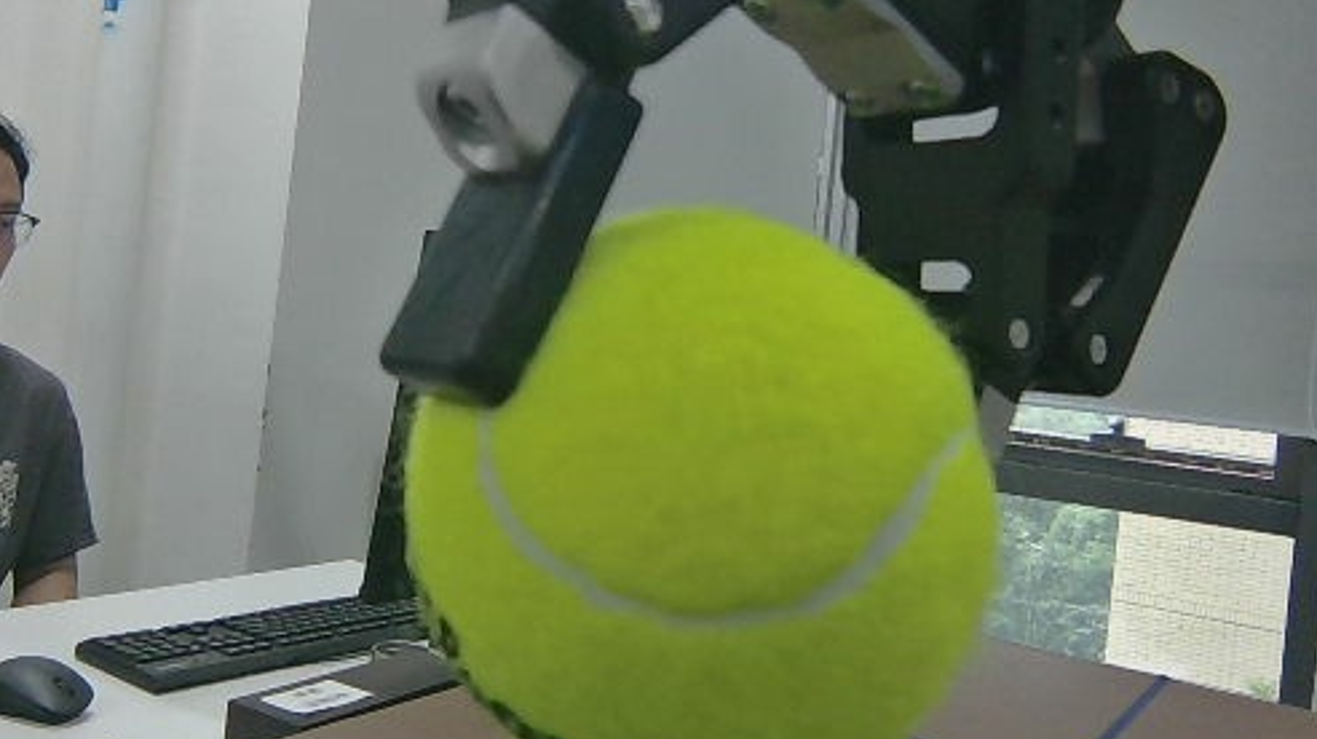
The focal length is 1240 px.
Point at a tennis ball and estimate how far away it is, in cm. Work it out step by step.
Pixel: (708, 555)
Opposite edges: (504, 721), (925, 313)
Apparent span = √((925 − 504)² + (721 − 313)²) = 586 px
Actual span ≈ 6.6 cm
Distance = focal length × actual span / apparent span = 1240 × 6.6 / 586 = 14.0 cm
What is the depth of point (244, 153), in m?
2.396
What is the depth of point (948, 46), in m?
0.176
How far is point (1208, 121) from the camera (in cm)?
20.7
